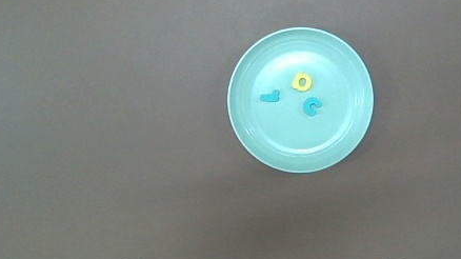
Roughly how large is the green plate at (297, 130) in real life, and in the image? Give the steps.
True size ≈ 19.8 cm
Edges: (227, 100), (373, 100)
Size in the image = 373 − 227 = 146 px
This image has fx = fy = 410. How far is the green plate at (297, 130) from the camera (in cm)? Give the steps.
Distance from the camera = focal length × true size ÷ size in the image = 410 × 19.8 ÷ 146 = 55.6 cm
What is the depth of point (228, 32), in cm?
56.4
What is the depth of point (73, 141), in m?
0.575
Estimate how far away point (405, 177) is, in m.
0.595
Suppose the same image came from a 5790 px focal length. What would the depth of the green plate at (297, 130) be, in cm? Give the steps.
Distance from the camera = focal length × true size ÷ size in the image = 5790 × 19.8 ÷ 146 = 785.2 cm
